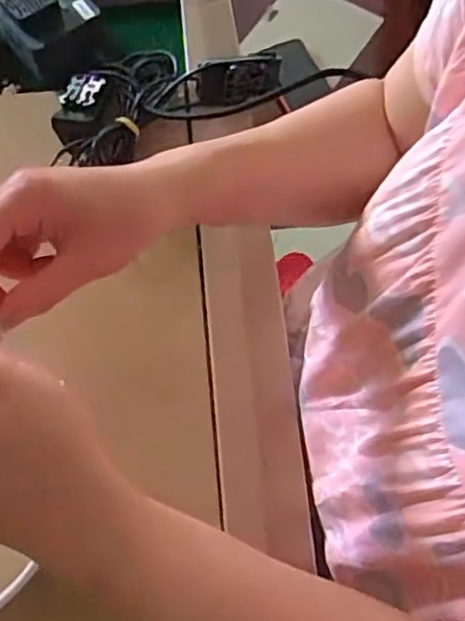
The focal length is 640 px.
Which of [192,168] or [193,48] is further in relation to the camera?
[193,48]

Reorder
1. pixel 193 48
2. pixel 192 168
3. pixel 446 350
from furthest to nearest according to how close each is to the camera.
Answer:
pixel 193 48 > pixel 192 168 > pixel 446 350

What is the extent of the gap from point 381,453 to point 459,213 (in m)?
0.135

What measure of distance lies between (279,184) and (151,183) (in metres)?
0.081

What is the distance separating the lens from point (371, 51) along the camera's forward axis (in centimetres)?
105.7

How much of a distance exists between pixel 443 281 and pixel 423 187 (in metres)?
0.050

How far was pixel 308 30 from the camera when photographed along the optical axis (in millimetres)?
1084

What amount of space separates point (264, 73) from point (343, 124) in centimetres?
17.5

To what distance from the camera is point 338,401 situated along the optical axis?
434 mm

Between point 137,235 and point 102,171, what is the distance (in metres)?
0.037

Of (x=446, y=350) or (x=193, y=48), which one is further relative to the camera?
(x=193, y=48)

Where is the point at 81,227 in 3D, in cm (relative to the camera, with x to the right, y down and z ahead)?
(-7.8, -4.2, 32.7)

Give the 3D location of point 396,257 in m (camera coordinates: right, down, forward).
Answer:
(0.087, -0.028, 0.350)

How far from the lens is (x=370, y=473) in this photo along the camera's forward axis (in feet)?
1.197

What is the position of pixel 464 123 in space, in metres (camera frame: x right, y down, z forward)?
(0.109, -0.088, 0.316)

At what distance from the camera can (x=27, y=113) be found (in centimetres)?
59.4

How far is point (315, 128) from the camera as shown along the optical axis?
0.417 meters

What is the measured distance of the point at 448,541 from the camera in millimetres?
291

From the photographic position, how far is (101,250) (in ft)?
1.097

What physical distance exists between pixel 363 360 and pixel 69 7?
407 mm

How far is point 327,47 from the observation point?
3.611 feet

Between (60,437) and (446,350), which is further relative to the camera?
(446,350)

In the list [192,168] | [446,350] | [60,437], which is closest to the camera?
[60,437]
